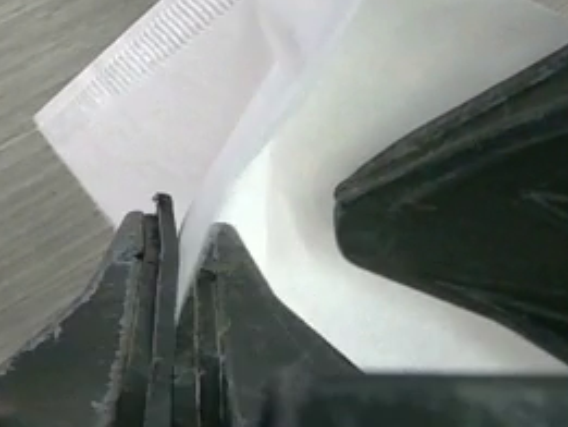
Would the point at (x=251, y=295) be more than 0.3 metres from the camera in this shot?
no
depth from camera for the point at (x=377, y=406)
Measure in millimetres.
Its depth is about 37 millimetres.
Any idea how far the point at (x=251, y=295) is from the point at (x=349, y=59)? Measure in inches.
My estimate is 1.8 inches.
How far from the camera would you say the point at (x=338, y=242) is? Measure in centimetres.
Looks like 14.8 centimetres.
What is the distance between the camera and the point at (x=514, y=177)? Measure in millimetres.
I'd say 124 millimetres.
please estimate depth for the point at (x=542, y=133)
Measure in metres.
Estimated at 0.116 metres.
